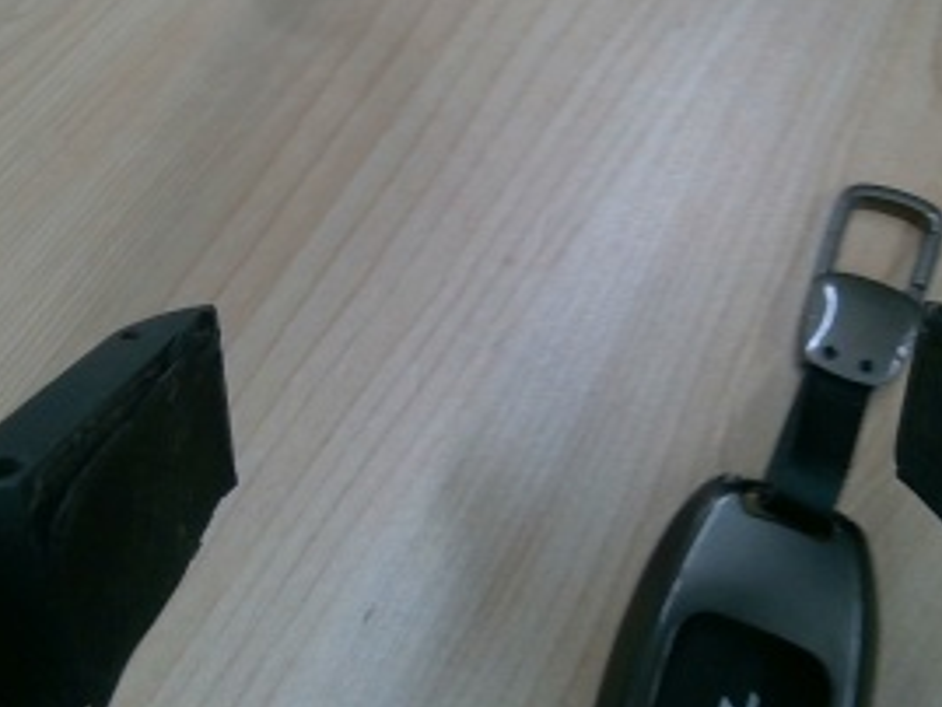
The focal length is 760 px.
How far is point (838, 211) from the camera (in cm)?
15.8
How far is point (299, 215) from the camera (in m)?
0.182
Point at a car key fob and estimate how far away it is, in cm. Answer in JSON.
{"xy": [744, 638], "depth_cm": 12.5}
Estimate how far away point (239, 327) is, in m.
0.177
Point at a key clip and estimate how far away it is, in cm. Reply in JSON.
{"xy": [863, 316], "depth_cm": 14.5}
